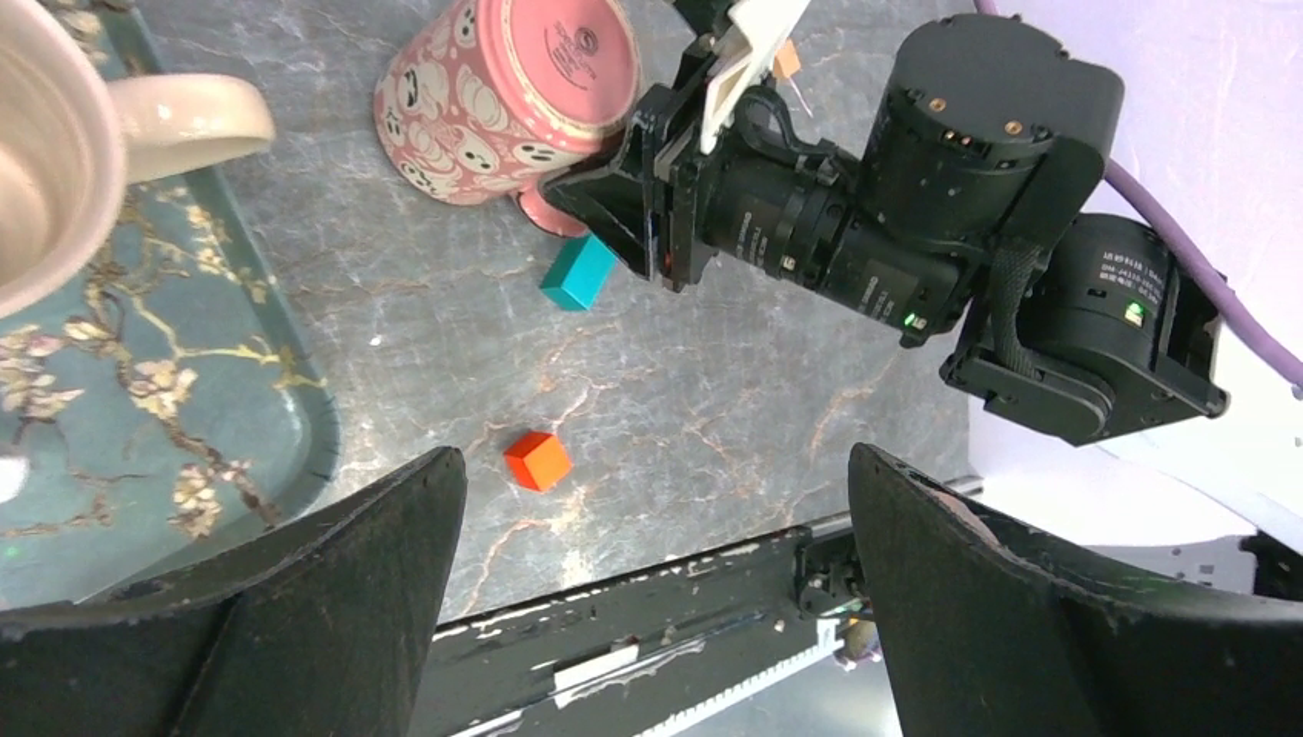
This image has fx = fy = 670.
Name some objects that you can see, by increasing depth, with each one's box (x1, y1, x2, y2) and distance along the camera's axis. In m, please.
- green floral tray: [0, 0, 340, 608]; 0.283 m
- orange cube: [504, 431, 572, 491]; 0.388 m

